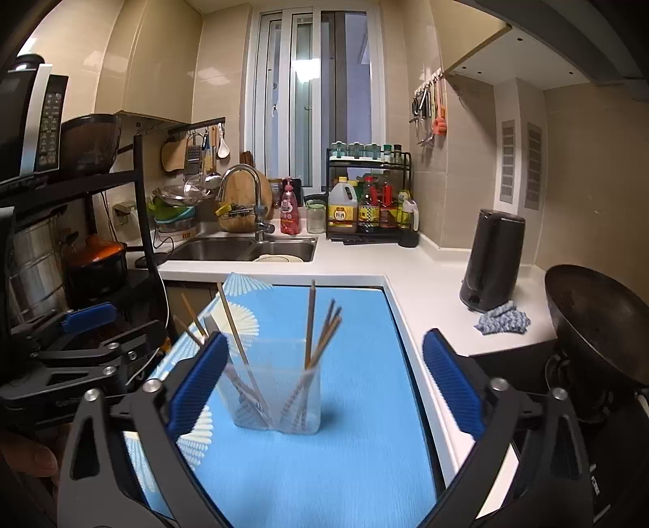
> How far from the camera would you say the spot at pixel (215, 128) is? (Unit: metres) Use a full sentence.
The camera sees the spot at pixel (215, 128) at a depth of 1.115 m.
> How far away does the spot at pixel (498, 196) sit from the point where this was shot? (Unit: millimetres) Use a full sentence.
The spot at pixel (498, 196) appears at a camera distance of 724 mm.
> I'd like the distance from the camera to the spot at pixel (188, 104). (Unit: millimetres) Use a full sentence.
Measured from the camera, the spot at pixel (188, 104) is 1033 mm away.
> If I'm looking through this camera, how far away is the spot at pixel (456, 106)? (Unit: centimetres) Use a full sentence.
The estimated depth of the spot at pixel (456, 106) from the camera is 64.0 cm.
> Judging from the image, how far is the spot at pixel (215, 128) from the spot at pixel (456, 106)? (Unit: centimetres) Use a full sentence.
A string stretched from the spot at pixel (215, 128) to the spot at pixel (456, 106) would measure 116.6 cm.
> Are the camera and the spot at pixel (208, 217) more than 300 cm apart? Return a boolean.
false
